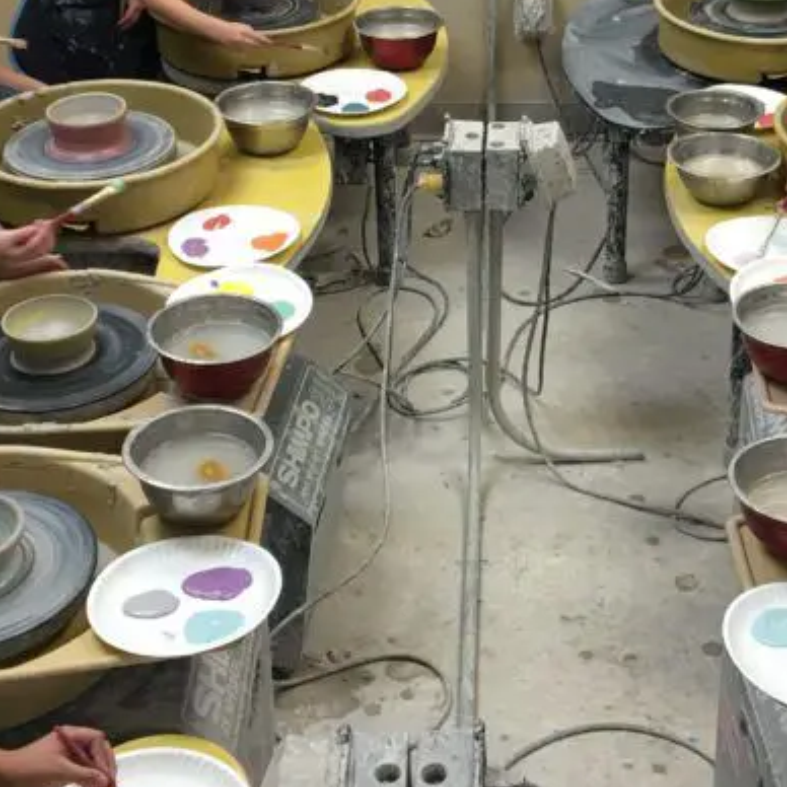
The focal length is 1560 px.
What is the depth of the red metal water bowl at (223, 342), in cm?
266.0
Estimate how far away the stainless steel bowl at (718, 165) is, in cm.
325.0
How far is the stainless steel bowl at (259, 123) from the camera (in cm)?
344.6
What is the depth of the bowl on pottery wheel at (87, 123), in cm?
325.8
